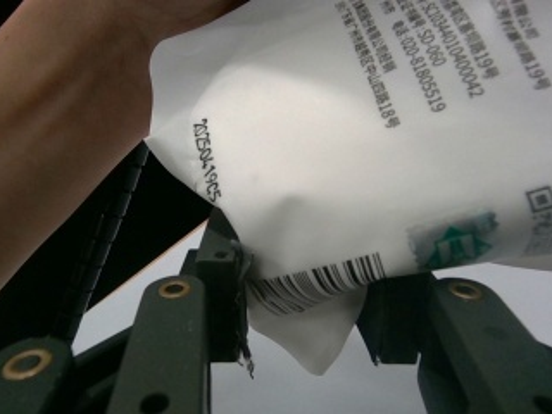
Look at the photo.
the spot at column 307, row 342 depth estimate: 9.3 cm
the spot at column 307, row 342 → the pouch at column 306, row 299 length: 1.7 cm
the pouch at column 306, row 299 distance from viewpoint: 8.2 cm
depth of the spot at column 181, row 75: 8.8 cm
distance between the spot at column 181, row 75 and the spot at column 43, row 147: 8.4 cm
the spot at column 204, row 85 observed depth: 8.5 cm
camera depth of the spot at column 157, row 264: 40.2 cm
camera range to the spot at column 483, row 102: 6.5 cm
